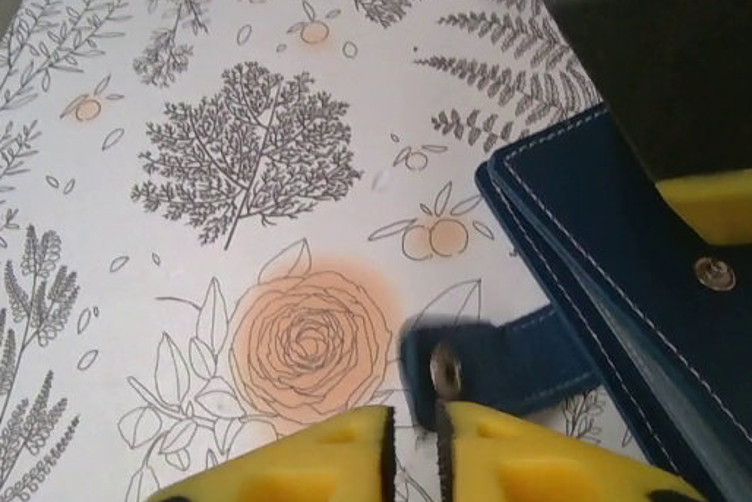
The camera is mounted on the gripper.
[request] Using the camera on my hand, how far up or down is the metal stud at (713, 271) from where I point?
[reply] Up: 0.9cm.
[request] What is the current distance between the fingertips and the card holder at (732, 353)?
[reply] About 6.6cm.
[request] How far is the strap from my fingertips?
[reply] About 4.5cm.
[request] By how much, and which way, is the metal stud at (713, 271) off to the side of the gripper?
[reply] Right: 6.4cm.
